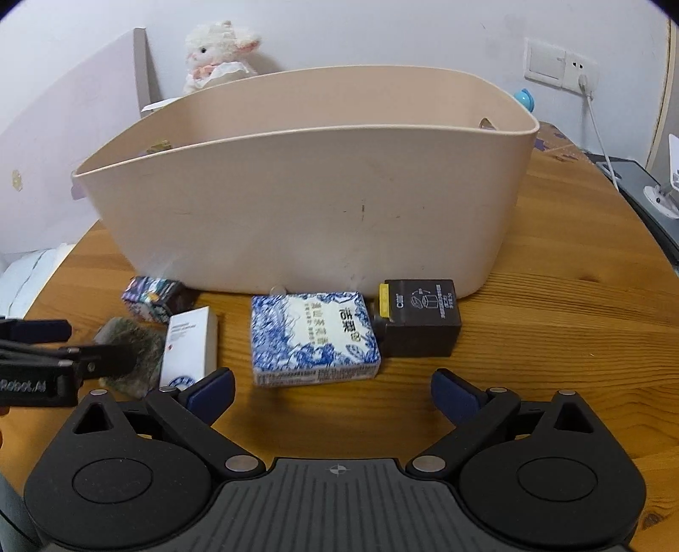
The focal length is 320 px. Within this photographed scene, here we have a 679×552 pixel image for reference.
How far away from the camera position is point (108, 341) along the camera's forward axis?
0.166 m

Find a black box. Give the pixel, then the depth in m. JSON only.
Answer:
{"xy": [418, 319], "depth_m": 0.155}

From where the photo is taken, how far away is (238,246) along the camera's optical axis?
16.9 centimetres

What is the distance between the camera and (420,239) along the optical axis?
15.5 centimetres

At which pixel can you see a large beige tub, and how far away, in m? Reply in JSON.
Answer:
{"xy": [306, 195], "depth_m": 0.137}

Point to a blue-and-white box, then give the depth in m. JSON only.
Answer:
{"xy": [314, 335], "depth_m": 0.159}

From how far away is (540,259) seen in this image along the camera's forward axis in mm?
218

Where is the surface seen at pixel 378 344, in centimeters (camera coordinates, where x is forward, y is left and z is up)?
(17.0, -2.1, -2.5)

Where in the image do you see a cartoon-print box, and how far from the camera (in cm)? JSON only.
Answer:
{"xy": [153, 294], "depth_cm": 19.6}

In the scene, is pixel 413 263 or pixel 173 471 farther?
pixel 413 263

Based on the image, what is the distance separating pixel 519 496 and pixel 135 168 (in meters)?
0.190

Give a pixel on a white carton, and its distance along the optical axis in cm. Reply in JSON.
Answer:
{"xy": [189, 346], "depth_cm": 17.5}

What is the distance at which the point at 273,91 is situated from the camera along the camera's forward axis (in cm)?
26.4

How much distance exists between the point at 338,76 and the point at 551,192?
0.262 m

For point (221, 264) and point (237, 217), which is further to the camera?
point (221, 264)

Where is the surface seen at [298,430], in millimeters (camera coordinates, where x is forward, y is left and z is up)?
(152, 21, -68)

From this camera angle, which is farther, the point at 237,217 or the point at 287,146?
the point at 237,217

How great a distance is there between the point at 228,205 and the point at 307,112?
197mm

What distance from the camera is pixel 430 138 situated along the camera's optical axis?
0.109 metres

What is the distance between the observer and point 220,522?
4.0 centimetres

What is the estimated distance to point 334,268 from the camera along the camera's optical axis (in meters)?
0.178

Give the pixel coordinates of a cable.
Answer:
(596, 126)

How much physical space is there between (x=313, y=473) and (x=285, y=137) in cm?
11.5
